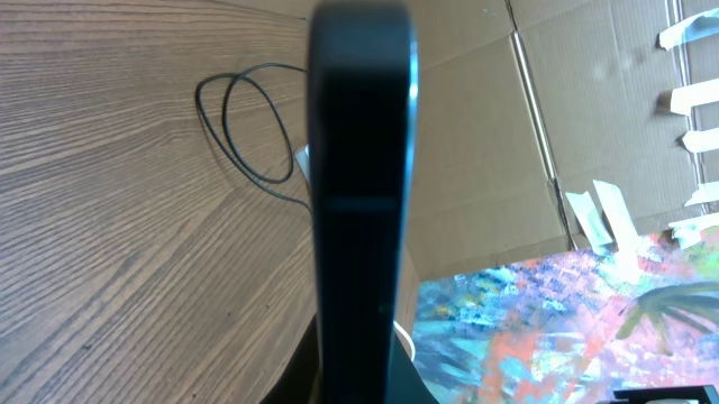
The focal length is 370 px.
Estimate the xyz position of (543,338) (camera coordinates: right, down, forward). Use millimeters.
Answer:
(576, 430, 1145)

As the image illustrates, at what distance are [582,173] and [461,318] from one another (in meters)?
0.57

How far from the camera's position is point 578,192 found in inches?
37.00

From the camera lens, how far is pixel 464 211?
102.2 centimetres

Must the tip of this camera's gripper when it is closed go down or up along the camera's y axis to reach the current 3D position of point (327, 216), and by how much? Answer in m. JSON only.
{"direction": "up", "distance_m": 0.032}

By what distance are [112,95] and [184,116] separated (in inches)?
3.32

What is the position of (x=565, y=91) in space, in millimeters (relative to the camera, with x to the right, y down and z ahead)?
(487, -264, 861)

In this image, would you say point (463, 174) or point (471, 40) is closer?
point (471, 40)

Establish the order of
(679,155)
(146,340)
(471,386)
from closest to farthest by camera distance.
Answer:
(146,340) < (679,155) < (471,386)

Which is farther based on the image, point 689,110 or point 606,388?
point 606,388

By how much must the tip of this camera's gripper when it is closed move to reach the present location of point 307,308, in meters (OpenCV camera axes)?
(-0.077, 0.121, 0.439)

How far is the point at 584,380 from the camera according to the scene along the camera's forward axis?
1174 mm

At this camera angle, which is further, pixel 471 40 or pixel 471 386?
pixel 471 386

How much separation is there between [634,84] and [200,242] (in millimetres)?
962

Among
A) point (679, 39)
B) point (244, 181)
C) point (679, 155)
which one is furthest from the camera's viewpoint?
point (679, 155)

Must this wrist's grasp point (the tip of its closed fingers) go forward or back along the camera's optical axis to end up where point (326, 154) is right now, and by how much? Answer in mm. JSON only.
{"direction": "back", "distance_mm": 49}

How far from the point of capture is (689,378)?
1.08 m

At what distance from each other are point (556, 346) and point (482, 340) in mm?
225

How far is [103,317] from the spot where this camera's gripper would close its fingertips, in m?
0.28

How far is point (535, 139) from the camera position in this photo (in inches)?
35.97

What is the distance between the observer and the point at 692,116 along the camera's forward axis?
2.712ft

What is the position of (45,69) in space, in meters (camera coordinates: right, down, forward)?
(-0.256, -0.109, 0.294)

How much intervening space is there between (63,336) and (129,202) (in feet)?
0.39

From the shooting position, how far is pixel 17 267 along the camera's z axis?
24.1 centimetres

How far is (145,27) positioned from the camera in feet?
1.33

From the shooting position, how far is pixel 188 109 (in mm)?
429

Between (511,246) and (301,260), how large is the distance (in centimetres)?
70.0
